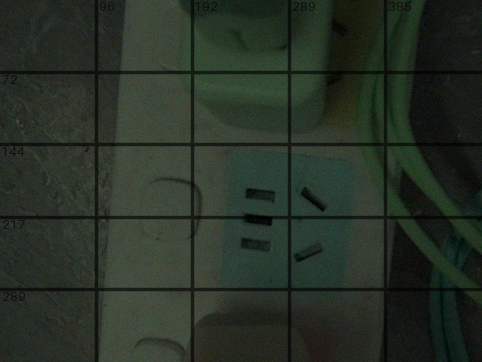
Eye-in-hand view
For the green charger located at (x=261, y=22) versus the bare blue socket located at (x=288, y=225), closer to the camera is the green charger.
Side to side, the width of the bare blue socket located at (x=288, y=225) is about three centimetres.
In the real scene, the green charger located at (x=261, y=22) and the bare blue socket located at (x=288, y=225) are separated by seven centimetres, point to point.
